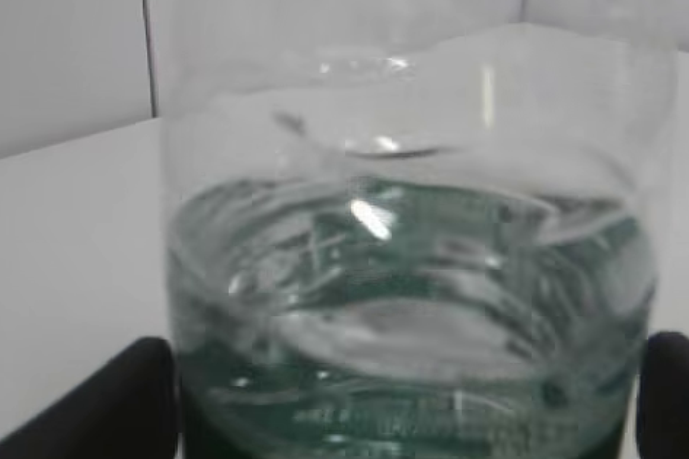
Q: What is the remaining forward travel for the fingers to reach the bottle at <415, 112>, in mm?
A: 309 mm
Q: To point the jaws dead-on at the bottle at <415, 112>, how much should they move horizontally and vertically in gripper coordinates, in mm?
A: right: 9 mm; down: 41 mm
